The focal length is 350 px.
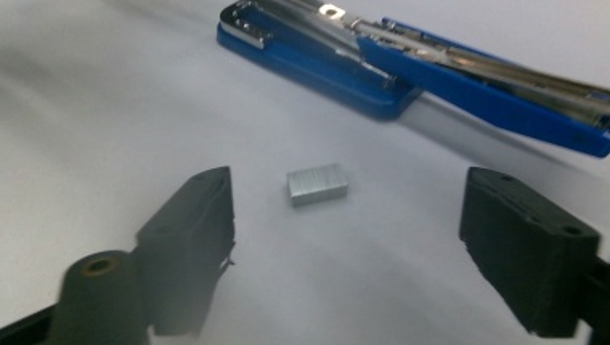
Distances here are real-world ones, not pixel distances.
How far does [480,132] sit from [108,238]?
175 mm

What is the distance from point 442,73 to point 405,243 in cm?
7.5

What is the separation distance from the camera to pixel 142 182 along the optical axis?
160 mm

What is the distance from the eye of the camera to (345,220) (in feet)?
0.47

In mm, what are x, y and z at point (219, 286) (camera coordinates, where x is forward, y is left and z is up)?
(130, 31, -42)

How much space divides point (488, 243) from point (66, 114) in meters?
0.21

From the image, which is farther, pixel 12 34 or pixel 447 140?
pixel 12 34

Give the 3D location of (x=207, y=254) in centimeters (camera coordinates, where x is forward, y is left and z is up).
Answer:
(7.7, 2.1, -1.8)

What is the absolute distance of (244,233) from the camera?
143 millimetres

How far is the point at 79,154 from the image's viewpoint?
0.17 m

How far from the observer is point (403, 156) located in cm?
16.3

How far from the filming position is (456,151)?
16.3 centimetres

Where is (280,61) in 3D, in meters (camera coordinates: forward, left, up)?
(0.196, 0.014, 0.063)

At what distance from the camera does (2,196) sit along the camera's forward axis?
15.9cm

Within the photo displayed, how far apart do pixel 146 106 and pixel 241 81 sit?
0.05 m

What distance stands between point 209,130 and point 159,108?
0.04 meters

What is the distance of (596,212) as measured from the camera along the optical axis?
0.14 metres

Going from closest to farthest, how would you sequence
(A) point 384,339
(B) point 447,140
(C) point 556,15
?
(A) point 384,339 < (B) point 447,140 < (C) point 556,15

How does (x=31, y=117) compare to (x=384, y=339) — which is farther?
(x=31, y=117)

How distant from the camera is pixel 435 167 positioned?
6.22 inches

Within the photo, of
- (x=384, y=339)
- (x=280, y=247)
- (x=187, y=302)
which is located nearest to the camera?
(x=187, y=302)

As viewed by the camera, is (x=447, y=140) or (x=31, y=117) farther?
(x=31, y=117)

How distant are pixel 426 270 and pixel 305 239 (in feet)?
0.15
